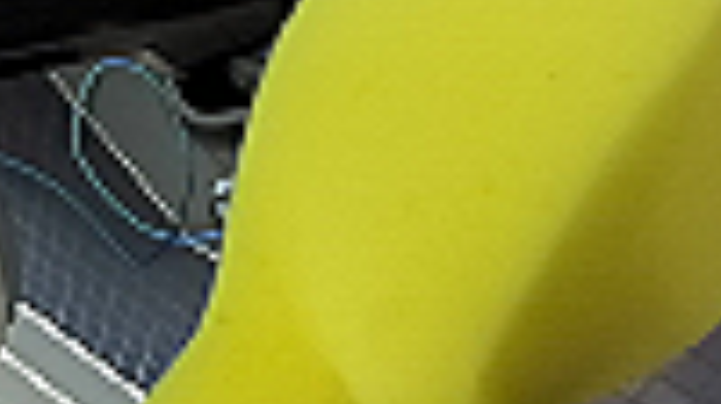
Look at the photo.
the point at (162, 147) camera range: 23.1 inches
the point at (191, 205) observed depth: 23.4 inches
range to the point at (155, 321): 38.9 inches
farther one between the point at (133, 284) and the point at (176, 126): the point at (133, 284)
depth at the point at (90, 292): 41.0 inches
